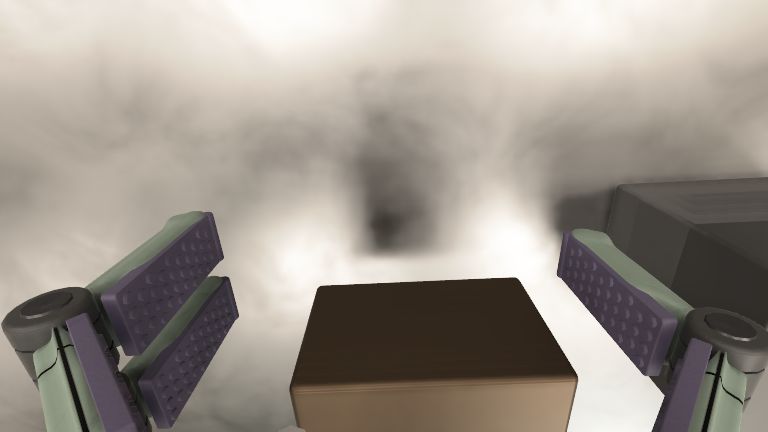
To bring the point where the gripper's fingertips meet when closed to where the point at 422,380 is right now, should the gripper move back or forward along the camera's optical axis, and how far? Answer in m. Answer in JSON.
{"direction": "back", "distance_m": 0.033}

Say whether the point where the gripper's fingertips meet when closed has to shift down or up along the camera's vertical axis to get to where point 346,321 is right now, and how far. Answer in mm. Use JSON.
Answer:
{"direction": "down", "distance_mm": 20}

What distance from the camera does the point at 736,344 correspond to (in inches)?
2.94

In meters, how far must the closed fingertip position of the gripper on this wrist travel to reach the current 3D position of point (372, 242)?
0.07

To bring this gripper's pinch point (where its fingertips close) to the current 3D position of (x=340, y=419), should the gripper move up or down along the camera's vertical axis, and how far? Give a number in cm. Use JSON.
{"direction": "down", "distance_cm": 4.2}

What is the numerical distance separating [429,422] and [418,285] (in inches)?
1.90

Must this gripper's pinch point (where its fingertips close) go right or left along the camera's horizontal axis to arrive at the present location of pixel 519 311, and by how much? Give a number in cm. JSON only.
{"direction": "right", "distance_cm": 4.3}

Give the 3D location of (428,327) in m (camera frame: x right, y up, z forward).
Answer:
(0.015, -0.036, 0.118)

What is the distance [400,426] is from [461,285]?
5.4 centimetres

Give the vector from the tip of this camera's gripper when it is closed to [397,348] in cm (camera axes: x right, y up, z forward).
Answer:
(0.1, -2.5, -2.2)

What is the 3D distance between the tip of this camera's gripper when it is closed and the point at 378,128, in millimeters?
76

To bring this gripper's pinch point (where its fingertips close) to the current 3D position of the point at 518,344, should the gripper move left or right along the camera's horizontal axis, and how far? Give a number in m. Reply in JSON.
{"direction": "right", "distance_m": 0.038}

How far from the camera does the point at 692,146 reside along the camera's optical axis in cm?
18.3

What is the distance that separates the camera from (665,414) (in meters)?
0.06

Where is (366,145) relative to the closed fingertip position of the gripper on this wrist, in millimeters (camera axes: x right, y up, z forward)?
(-12, 51, 51)

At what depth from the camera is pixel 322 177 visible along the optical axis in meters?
0.19

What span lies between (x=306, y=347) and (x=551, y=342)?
0.07 metres

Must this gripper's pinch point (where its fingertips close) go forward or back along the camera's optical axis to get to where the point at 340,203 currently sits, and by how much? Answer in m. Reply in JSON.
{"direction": "forward", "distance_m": 0.063}

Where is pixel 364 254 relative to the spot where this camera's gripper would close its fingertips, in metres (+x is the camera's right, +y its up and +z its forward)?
(-0.014, -0.006, 0.076)

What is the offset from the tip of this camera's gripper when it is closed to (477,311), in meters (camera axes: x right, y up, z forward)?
(0.029, -0.017, -0.008)
